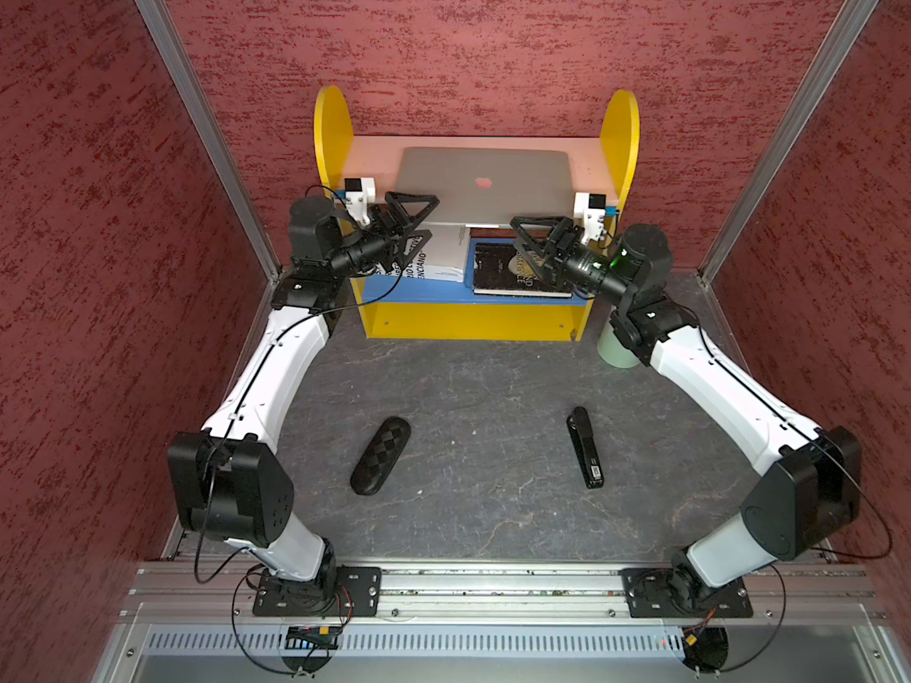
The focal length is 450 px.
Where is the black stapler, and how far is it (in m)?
(583, 435), 0.898 m
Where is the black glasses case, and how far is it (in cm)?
(379, 458), 86.8 cm
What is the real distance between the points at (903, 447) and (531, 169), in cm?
73.9
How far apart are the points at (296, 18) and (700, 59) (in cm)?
73.8
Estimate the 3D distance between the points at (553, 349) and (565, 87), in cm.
55.8
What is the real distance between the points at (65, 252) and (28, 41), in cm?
26.6
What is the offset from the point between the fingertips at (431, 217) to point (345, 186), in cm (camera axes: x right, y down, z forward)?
-12.9, -4.1, -2.9
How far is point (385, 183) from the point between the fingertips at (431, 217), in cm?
14.3
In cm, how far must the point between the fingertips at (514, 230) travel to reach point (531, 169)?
17.5
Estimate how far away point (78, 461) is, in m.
0.650
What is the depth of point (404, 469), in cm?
88.6
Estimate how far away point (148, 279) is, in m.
0.795
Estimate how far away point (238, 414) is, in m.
0.461
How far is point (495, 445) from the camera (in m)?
0.926
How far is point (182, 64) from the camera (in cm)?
84.1
